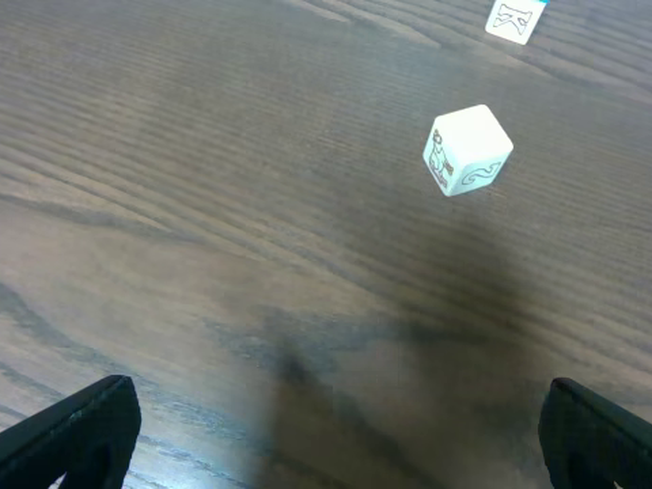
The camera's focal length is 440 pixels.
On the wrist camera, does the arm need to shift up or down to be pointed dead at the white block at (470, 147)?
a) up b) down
a
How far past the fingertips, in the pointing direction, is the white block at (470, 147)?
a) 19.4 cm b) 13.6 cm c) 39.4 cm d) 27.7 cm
b
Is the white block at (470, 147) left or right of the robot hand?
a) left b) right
b
